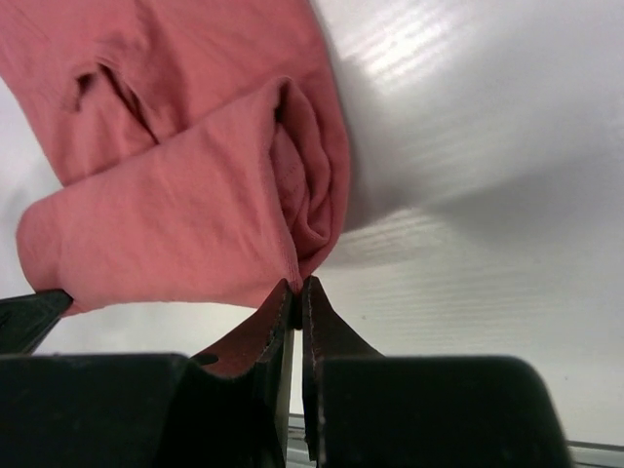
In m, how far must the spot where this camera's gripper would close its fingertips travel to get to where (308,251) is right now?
0.016

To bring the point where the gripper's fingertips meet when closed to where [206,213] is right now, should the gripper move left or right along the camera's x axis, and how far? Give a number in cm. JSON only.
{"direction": "left", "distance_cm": 4.3}

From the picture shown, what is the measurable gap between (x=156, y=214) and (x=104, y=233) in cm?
5.1

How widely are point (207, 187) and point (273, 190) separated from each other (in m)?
0.039

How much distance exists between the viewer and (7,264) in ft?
1.501

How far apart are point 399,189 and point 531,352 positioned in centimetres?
9.1

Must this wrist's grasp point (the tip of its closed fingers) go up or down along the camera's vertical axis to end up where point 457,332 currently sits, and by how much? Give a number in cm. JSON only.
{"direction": "down", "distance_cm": 2.6}

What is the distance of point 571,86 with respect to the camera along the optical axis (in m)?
0.119

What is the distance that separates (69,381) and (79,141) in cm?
26.6

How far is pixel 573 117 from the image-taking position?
0.122 m

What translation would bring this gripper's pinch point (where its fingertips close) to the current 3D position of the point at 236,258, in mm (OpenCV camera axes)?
(-28, -10, 17)

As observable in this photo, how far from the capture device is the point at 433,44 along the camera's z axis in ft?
0.436

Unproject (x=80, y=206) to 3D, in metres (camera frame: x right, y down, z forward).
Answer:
(-0.139, -0.018, 0.228)

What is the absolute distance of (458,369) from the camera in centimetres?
3.3

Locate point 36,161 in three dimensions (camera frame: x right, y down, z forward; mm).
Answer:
(-224, -61, 308)

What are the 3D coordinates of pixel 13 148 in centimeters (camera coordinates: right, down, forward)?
(-25.3, -7.4, 32.0)

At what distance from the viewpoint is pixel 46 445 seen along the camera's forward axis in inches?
1.18

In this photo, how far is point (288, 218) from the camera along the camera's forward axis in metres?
0.151

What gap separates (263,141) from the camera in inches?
5.63

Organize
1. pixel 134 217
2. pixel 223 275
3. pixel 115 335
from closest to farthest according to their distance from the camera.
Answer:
pixel 223 275
pixel 134 217
pixel 115 335

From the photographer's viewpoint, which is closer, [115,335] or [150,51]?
[150,51]

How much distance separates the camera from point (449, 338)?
0.184 m

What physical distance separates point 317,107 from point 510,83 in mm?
70

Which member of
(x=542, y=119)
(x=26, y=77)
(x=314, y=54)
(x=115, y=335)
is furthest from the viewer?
(x=115, y=335)

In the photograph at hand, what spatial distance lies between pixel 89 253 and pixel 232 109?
0.141 meters

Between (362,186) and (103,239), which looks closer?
(362,186)
